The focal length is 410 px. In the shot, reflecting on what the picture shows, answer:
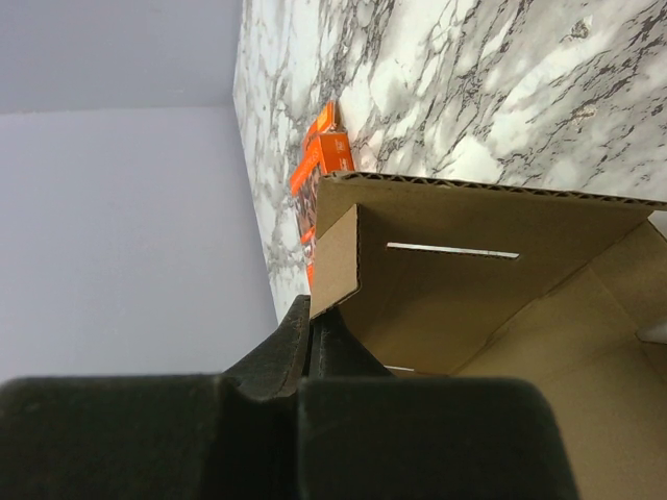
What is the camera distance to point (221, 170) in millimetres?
775

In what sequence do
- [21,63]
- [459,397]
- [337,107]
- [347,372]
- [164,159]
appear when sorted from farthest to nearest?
[164,159]
[21,63]
[337,107]
[347,372]
[459,397]

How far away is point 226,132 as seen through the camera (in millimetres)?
800

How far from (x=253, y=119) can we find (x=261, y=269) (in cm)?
26.0

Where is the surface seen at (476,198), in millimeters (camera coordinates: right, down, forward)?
(37, -14, 108)

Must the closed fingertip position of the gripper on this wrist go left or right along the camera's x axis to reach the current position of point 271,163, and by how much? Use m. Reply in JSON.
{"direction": "left", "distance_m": 0.083}

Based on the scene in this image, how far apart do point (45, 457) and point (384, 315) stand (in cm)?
14.9

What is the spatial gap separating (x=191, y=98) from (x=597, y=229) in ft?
2.611

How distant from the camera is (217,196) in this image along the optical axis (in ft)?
2.484

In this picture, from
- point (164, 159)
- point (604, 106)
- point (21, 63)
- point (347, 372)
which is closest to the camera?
point (347, 372)

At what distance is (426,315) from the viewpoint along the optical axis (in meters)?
0.177

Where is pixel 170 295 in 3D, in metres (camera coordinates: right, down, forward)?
(-0.277, 0.072, 0.681)

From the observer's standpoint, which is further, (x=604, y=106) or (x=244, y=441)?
(x=604, y=106)

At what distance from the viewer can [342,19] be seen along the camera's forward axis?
0.292m

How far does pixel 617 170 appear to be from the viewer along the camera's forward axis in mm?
127

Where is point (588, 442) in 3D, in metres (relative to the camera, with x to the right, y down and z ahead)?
(0.091, 0.068, 0.145)

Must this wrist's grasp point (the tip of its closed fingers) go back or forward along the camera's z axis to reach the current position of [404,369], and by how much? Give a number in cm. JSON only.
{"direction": "forward", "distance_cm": 7.5}

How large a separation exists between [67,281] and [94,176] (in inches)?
7.38

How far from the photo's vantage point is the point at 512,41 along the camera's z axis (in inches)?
6.18

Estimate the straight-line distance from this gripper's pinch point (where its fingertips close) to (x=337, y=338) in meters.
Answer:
0.047

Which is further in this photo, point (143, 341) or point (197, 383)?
point (143, 341)

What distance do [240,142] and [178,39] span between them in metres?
0.214

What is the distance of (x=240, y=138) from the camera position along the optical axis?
0.807 meters

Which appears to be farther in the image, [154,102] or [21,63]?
[154,102]

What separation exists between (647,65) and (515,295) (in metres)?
0.085

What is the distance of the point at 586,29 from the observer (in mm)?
129

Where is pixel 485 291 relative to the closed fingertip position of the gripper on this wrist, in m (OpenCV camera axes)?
(0.064, -0.004, 0.010)
